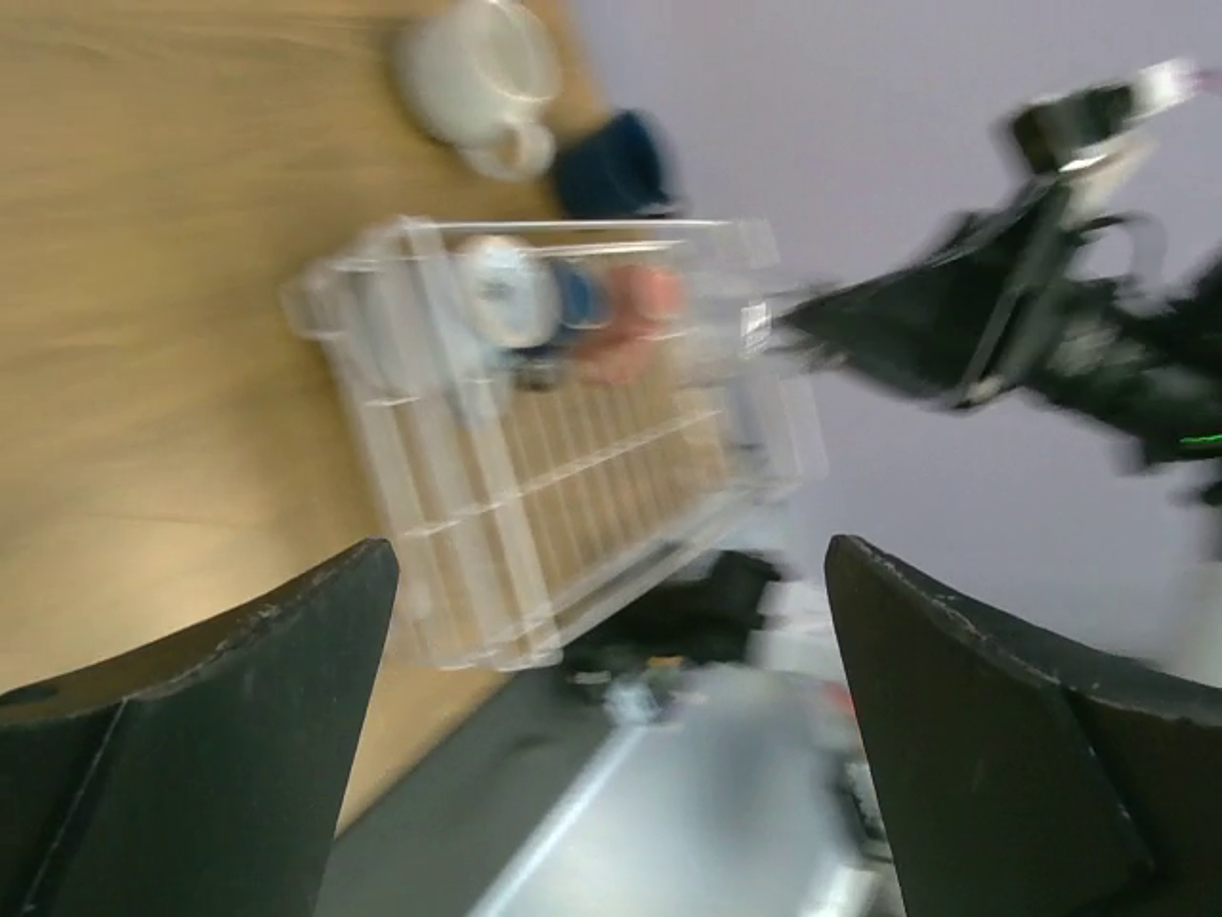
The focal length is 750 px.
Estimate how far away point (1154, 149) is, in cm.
59.7
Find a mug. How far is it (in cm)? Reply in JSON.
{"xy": [478, 71], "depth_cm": 51.9}
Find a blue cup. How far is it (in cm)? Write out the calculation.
Position in the image: (608, 176)
Endpoints: (555, 185), (664, 159)
Size in the image = √((664 − 555)² + (185 − 159)²) = 112 px
Actual size ≈ 10.4 cm
Depth = focal length × actual size ÷ size in the image = 750 × 10.4 ÷ 112 = 69.6 cm
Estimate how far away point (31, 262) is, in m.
0.365
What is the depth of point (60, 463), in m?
0.362
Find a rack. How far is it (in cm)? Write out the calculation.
Position in the image: (537, 507)
Endpoints: (513, 223), (629, 599)
Size in the image = √((629 − 513)² + (599 − 223)²) = 393 px
Actual size ≈ 33.2 cm
Depth = focal length × actual size ÷ size in the image = 750 × 33.2 ÷ 393 = 63.4 cm
